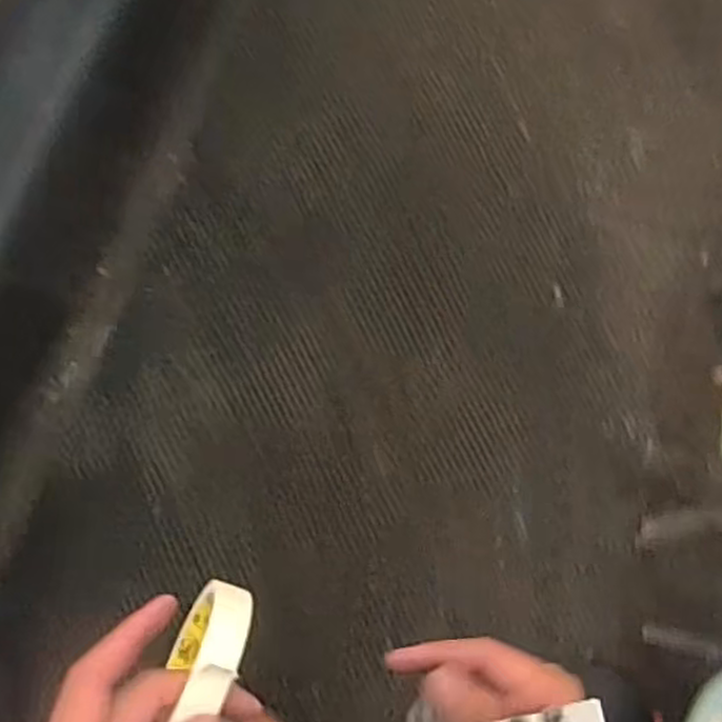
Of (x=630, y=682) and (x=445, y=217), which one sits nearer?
(x=630, y=682)

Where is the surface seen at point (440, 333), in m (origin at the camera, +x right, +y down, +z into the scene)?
(0.149, -0.044, 1.398)

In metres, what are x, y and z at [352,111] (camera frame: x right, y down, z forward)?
(-0.003, -0.450, 1.529)

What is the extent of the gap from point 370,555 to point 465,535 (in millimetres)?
167

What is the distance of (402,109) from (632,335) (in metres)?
0.592

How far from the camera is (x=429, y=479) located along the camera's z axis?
1.327 metres

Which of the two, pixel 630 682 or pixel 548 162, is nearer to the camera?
pixel 630 682

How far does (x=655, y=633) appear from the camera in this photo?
45.87 inches

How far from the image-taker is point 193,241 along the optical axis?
4.887 ft

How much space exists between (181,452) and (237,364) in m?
0.181

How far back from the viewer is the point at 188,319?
1.458 metres

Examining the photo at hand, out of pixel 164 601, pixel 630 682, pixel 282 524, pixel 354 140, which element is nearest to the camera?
pixel 164 601

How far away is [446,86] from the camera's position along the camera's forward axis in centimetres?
150.8

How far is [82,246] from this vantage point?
149.4 centimetres

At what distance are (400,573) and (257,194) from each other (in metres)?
0.735

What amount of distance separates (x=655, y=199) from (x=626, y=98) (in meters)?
0.190

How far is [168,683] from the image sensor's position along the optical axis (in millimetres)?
369

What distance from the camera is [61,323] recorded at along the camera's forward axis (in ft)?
4.789

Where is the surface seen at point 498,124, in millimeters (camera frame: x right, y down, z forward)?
(263, -427, 1481)

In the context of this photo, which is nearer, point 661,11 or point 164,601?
point 164,601

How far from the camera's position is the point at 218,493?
4.465 feet

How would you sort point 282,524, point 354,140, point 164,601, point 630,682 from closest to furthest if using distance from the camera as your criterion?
point 164,601 < point 630,682 < point 282,524 < point 354,140

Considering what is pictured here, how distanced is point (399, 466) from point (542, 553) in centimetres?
29.2
